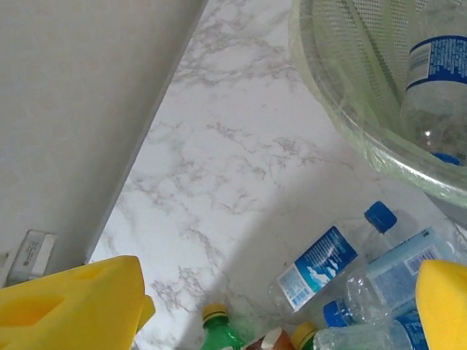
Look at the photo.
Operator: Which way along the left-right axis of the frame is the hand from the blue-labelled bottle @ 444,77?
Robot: left
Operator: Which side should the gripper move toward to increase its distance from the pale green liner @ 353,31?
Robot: left
